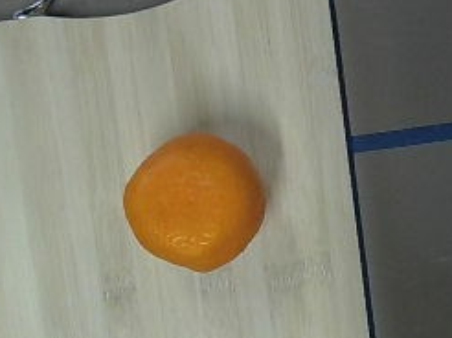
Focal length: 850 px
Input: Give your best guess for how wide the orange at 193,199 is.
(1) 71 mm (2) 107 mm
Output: (1)
